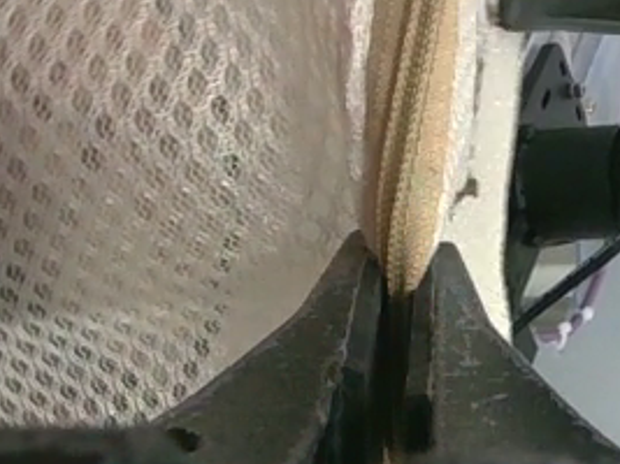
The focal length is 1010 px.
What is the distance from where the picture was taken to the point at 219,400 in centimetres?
9.0

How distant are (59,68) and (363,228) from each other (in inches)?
1.94

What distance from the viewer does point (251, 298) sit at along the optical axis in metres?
0.149

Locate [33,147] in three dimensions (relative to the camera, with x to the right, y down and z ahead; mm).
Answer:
(-38, -12, 148)

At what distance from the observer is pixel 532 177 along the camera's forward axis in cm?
52.8

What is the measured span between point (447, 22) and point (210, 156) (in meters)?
0.041

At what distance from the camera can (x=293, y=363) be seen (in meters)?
0.097

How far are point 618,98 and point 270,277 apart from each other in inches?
23.50

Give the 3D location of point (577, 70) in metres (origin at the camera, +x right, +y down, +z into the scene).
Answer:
(0.174, -0.105, 0.632)

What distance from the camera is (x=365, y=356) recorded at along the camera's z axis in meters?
0.102

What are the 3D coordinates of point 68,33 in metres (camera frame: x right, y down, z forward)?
(-0.033, -0.028, 0.143)

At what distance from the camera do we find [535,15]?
0.747 feet

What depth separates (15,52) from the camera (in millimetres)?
144

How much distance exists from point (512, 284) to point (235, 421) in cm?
46.9

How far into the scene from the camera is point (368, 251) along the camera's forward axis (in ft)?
0.430

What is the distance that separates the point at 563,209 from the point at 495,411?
45.5 cm

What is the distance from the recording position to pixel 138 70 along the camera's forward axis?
0.143 m

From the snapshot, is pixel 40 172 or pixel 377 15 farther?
pixel 40 172

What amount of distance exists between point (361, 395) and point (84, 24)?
7.8cm
